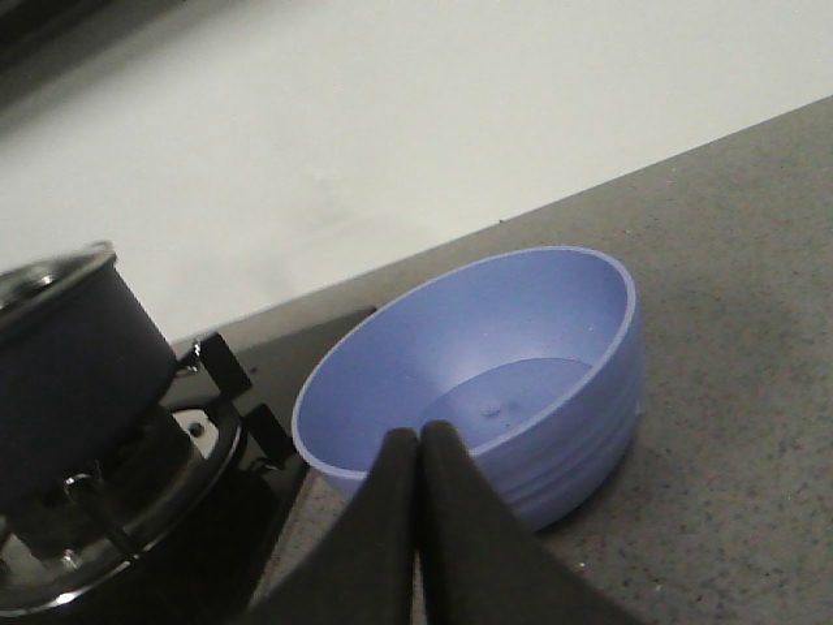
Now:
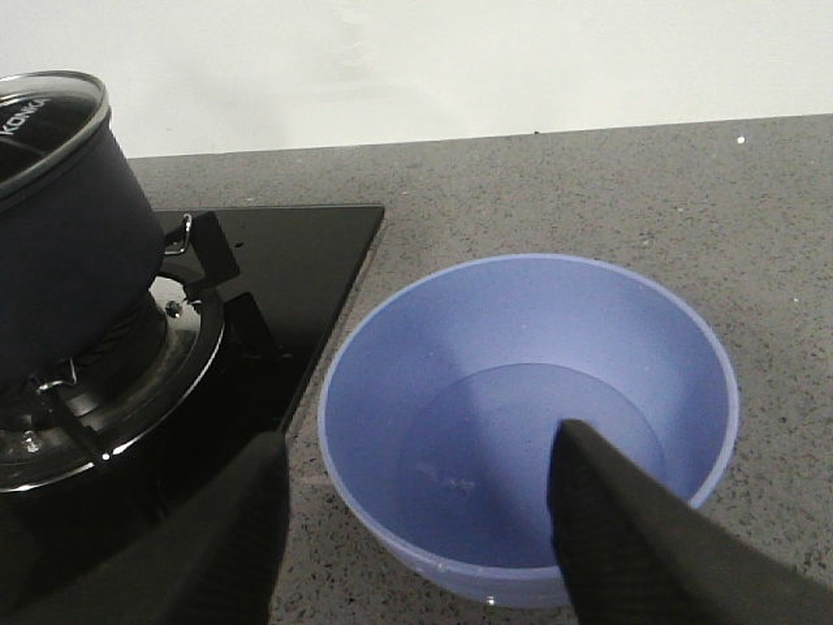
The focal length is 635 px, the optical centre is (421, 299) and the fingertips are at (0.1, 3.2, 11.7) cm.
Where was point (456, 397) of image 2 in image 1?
[439, 412]
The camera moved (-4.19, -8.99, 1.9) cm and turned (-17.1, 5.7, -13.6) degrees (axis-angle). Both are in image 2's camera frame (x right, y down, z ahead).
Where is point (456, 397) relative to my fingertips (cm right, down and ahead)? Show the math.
Same point in image 1: (439, 412)
Lens distortion: small
With the camera's turn undone = (439, 412) rotated by (17.1, -5.7, 13.6) degrees = (372, 216)
Parallax in y = 216 - 397 = -181 px
Pixels from centre = 216 - 299 = -83 px
Depth = (focal length * move down - pixels from centre * move ahead) / parallax = (635 * (-8.99) - (-83) * 1.9) / (-181) = (-5708.65 - (-157.7)) / (-181) = -5550.95 / (-181) = 30.7 cm
Right of the camera = (x - centre x) * depth / focal length = (456 - 421) * 30.7 / 635 = 1.7 cm
Down from the camera = (y - centre y) * depth / focal length = (397 - 299) * 30.7 / 635 = 4.7 cm
From the fingertips = (right, down, depth) - fingertips = (1.7, 4.7, 30.7) - (0.1, 3.2, 11.7) = (1.6, 1.5, 19.0) cm
Would the fingertips close on that exact spot? no
